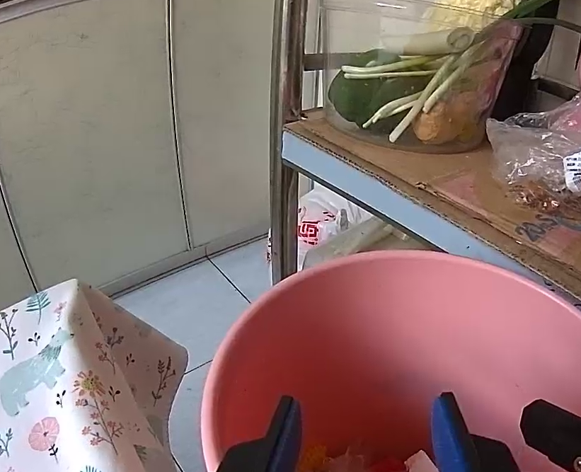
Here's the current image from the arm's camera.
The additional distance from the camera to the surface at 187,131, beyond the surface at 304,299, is 0.696 m.
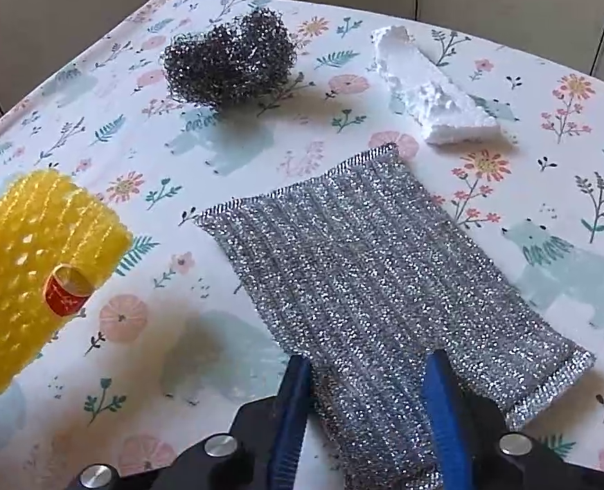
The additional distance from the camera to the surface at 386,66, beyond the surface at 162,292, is 0.058 m.
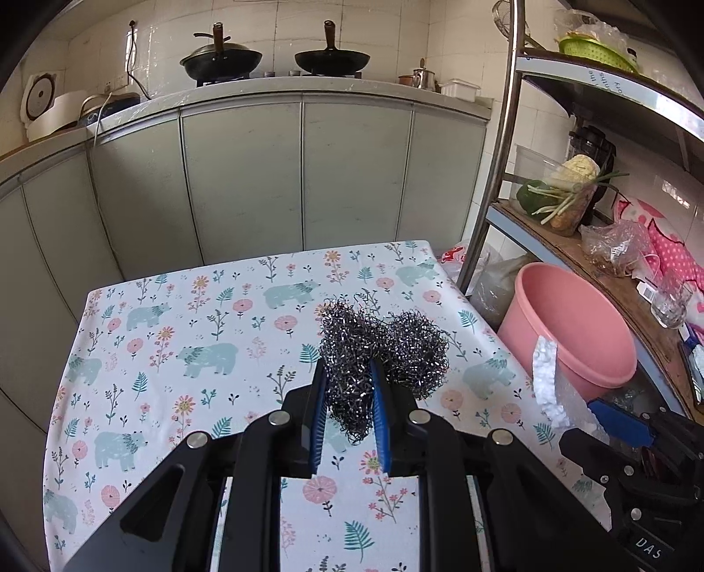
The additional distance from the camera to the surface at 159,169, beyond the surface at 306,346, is 0.399 m.
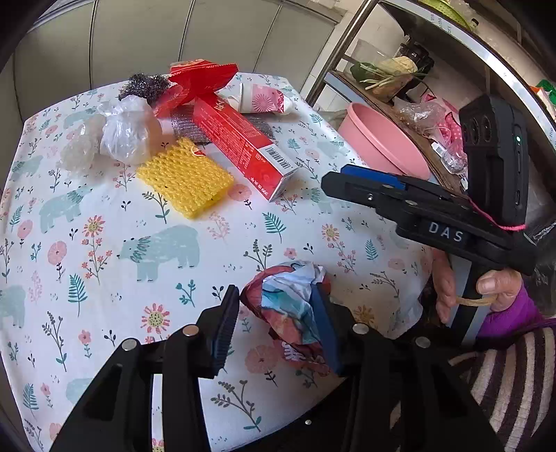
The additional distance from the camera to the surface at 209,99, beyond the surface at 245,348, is 0.053 m.
